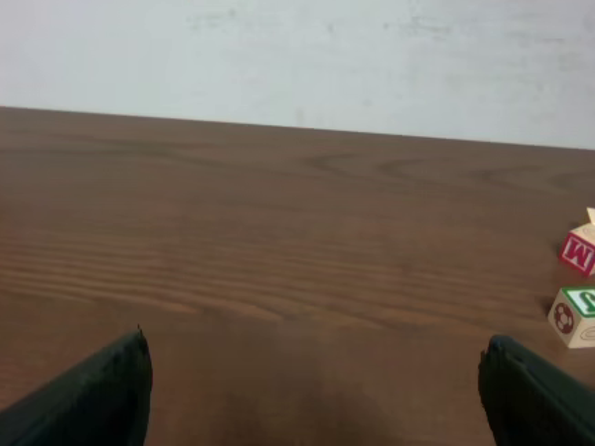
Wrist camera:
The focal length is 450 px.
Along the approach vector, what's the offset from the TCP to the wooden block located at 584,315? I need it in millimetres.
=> Looks like 160 millimetres.
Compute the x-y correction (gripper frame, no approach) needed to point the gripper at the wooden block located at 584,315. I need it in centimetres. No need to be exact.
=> Move the gripper 18 centimetres right and 13 centimetres down.
